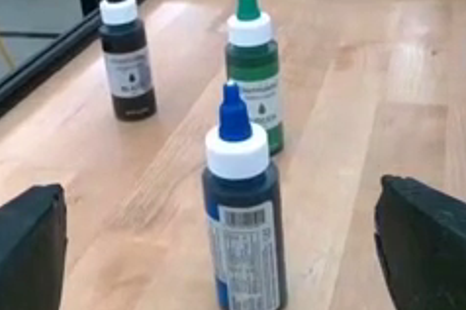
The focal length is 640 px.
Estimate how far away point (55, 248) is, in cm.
9.7
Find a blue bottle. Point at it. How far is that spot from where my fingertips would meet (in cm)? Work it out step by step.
Where the fingertips would meet: pixel (216, 196), depth ~ 11.0 cm
Blue bottle: pixel (241, 175), depth ~ 27.3 cm
Ahead = object depth - fingertip depth = 27.3 - 11.0 = 16.3 cm
Right of the fingertips ~ 2.6 cm
Down from the fingertips ~ 2.0 cm
Total distance = sqrt(ahead**2 + right**2 + down**2) = sqrt(16.3**2 + 2.6**2 + 2.0**2) = 16.6 cm
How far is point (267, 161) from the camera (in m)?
0.280
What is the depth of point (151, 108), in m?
0.508
